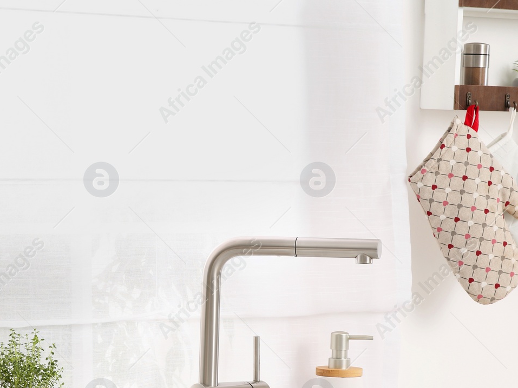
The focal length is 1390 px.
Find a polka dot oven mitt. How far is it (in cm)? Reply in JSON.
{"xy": [471, 212], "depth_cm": 218.1}
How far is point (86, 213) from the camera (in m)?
2.04
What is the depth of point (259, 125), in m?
2.16
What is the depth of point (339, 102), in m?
2.21
